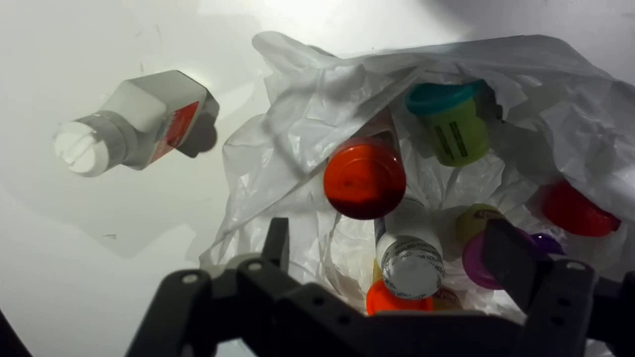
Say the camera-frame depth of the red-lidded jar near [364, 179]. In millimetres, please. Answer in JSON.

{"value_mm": 189}

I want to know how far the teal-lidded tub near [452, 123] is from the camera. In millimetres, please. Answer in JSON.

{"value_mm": 239}

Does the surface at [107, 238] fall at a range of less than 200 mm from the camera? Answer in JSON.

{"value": false}

